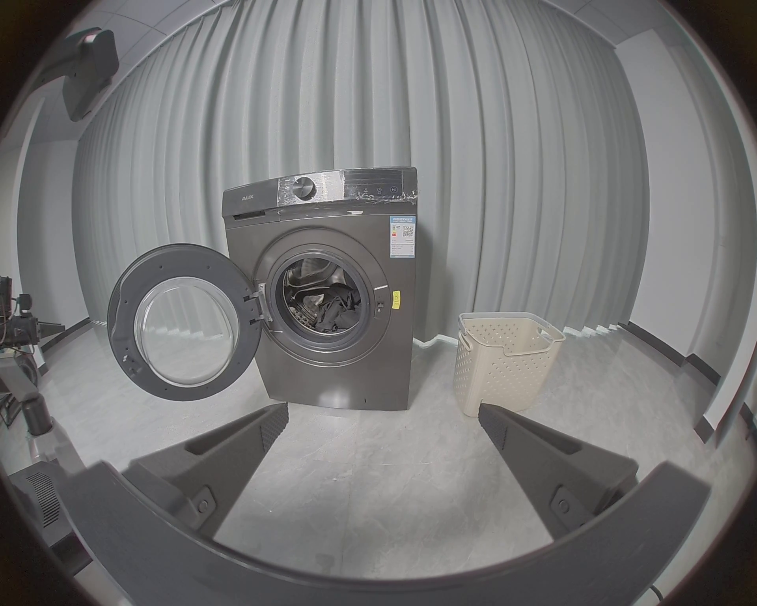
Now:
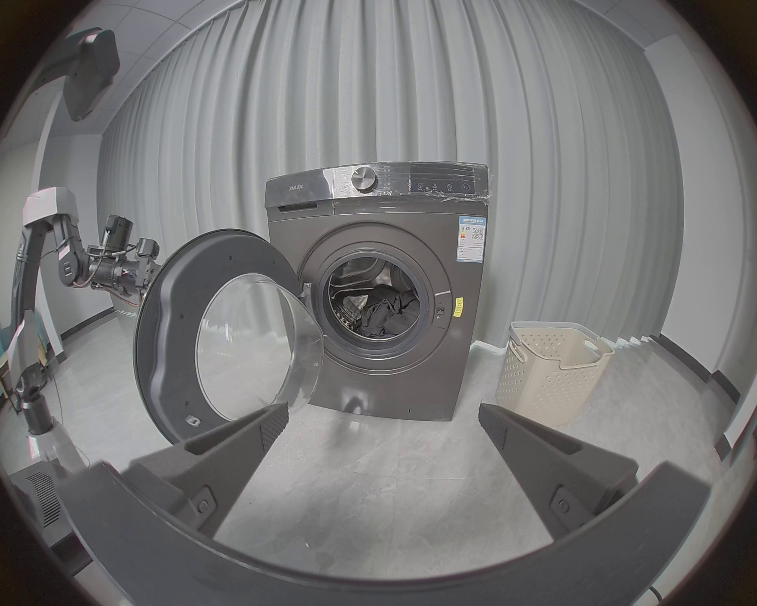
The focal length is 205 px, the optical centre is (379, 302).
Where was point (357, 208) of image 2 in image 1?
[300, 214]
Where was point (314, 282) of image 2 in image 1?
[267, 283]
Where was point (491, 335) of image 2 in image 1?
[451, 327]
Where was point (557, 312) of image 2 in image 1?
[516, 304]
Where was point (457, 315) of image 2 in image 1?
[395, 307]
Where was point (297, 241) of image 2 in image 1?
[250, 246]
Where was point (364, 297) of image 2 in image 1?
[321, 296]
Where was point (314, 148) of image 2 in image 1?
[275, 155]
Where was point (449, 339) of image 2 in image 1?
[391, 330]
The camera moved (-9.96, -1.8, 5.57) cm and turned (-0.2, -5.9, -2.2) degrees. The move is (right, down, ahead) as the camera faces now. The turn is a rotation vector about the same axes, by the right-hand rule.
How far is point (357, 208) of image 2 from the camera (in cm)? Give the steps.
In image 1: (300, 214)
Lens distortion: too large to triangulate
Depth ≈ 46.8 cm
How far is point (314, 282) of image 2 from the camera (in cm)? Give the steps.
In image 1: (267, 283)
Lens distortion: too large to triangulate
Depth ≈ 57.2 cm
